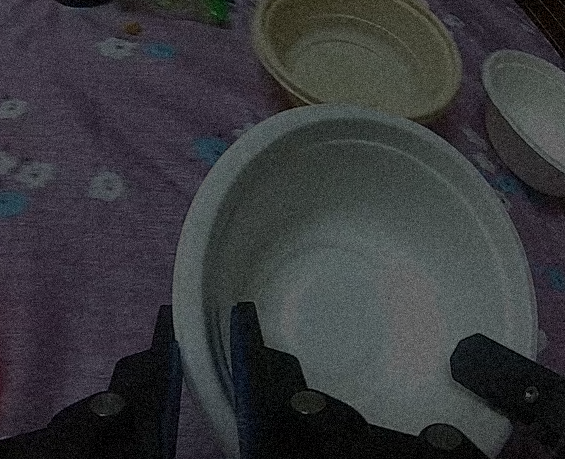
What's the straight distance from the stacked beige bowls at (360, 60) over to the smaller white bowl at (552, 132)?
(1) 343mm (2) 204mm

2

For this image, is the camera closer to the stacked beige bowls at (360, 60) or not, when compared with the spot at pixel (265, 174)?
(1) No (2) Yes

1

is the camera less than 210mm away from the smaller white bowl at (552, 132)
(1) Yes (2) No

2

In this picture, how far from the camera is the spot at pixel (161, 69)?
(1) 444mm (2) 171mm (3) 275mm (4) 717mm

3

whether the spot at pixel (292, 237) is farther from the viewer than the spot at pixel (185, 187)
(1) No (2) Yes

1

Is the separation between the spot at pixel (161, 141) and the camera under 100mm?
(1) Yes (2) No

2

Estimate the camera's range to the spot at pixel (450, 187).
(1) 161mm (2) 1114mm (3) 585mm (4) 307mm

1

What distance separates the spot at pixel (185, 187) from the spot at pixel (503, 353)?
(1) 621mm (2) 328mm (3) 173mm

3

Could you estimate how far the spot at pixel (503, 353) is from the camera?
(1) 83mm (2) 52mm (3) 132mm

3

